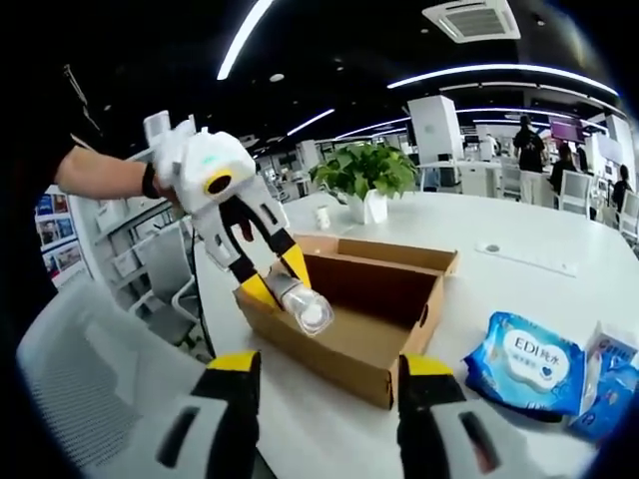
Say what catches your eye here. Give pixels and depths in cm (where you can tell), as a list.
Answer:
- green plant (364, 170): 64.4 cm
- pack (529, 364)

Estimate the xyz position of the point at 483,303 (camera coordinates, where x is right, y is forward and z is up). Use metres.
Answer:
(0.260, 0.278, -0.079)

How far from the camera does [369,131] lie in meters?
5.390

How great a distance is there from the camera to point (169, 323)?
107.7 cm

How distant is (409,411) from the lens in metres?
0.061

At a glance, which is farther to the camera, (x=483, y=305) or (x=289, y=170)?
(x=289, y=170)

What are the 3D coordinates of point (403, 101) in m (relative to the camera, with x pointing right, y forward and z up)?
(2.022, 4.260, 4.191)

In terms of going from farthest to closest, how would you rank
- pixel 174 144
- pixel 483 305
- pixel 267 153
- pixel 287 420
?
pixel 267 153, pixel 483 305, pixel 287 420, pixel 174 144

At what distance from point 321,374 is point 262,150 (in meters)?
6.402

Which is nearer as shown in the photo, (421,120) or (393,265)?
(393,265)

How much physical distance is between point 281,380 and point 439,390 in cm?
25.0

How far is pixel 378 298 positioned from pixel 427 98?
5.917 metres

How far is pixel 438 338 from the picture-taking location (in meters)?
0.254

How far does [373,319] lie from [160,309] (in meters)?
1.842

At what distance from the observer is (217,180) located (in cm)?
14.0

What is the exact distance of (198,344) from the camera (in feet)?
3.862

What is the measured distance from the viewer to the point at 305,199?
176.5 cm

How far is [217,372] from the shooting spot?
7.9cm
